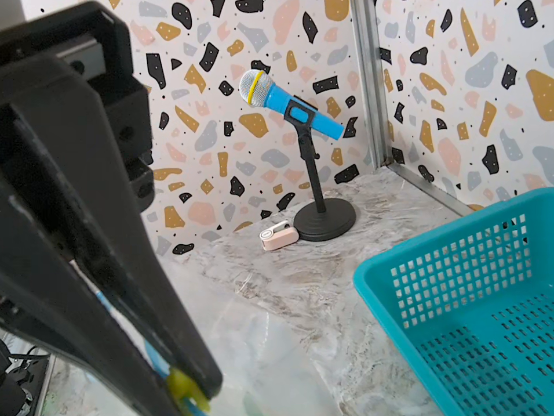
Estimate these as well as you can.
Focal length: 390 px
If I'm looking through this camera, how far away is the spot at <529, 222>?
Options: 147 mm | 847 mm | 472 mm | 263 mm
472 mm
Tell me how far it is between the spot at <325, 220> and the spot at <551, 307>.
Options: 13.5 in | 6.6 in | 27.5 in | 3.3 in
13.5 in
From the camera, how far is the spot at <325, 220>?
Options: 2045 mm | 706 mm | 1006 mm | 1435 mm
706 mm
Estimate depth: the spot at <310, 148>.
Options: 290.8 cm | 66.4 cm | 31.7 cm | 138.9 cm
66.4 cm
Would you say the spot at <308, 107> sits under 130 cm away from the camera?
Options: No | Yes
Yes
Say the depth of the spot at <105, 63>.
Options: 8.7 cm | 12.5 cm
12.5 cm
